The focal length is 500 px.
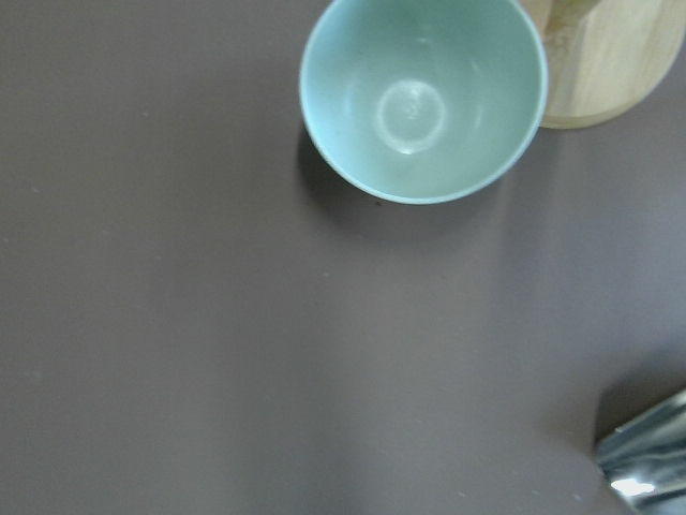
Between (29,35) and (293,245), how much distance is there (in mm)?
233

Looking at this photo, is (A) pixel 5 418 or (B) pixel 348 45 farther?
(A) pixel 5 418

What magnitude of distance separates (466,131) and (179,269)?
209 mm

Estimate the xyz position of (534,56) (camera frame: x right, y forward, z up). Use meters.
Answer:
(0.105, 0.274, 0.110)

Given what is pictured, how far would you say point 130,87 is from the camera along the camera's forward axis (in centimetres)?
33.7

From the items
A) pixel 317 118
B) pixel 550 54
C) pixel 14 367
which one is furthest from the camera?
pixel 14 367

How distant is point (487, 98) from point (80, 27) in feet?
0.907

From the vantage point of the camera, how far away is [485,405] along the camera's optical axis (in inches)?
12.89

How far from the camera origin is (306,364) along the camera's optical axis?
332 mm

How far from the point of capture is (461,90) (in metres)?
0.316

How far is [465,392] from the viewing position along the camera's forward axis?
1.076 feet

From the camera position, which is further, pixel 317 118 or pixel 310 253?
pixel 310 253

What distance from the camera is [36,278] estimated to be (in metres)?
0.338

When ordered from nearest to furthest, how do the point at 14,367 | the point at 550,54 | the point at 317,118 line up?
the point at 317,118 → the point at 550,54 → the point at 14,367

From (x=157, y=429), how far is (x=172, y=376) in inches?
1.48

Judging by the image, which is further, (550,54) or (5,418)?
(5,418)

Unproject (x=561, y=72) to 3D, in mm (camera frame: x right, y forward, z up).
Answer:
(138, 316, 117)

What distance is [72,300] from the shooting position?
1.105 feet

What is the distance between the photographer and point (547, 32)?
1.038 ft

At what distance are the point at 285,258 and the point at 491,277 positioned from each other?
13.7 cm

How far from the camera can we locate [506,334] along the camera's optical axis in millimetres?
327

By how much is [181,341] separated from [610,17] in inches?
13.79

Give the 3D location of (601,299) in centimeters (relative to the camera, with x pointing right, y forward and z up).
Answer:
(16.9, 32.5, -2.9)
